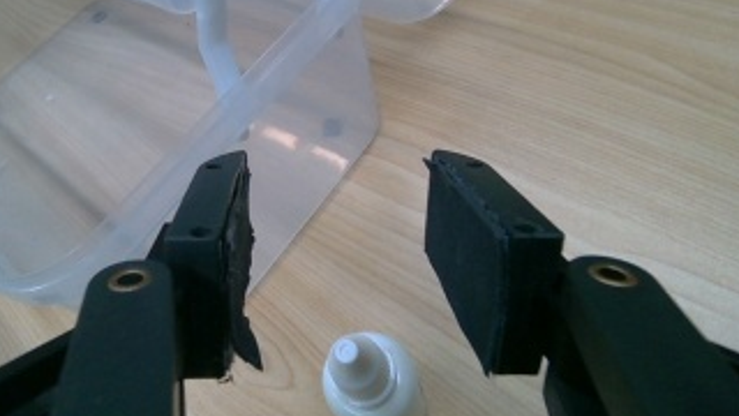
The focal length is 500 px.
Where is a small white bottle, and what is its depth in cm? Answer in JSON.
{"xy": [370, 380], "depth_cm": 13.8}
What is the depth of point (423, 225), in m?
0.239
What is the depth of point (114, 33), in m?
0.401
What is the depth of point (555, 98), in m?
0.259
